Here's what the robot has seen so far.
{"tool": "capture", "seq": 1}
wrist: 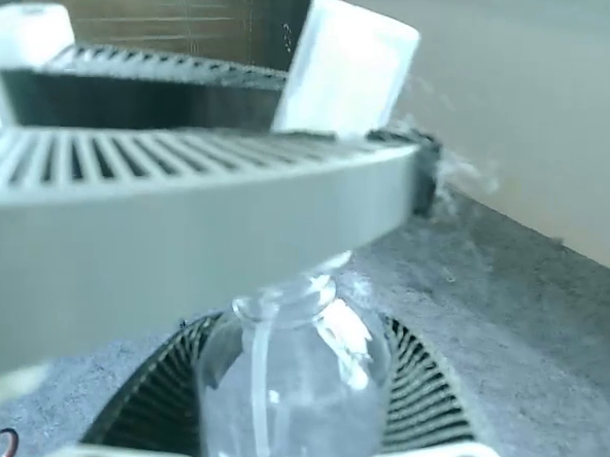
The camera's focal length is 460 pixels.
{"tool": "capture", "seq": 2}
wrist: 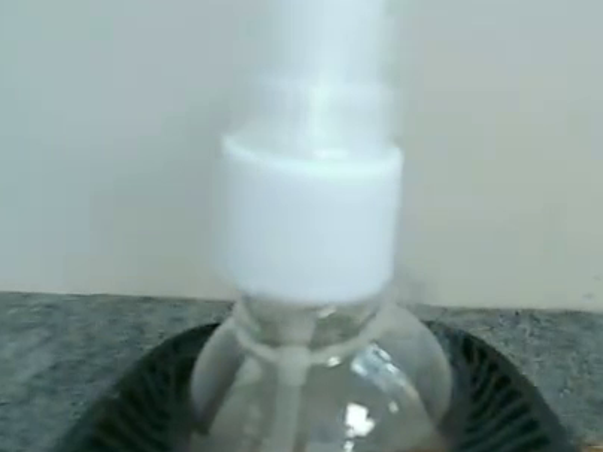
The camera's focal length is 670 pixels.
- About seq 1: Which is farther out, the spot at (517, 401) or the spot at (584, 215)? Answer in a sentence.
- That would be the spot at (584, 215).
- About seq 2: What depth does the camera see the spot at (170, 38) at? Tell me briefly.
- About 20.2 cm from the camera.
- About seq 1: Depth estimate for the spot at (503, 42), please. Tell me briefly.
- Estimated at 53.5 cm.
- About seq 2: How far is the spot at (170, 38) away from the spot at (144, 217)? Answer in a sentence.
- I get 6.8 cm.
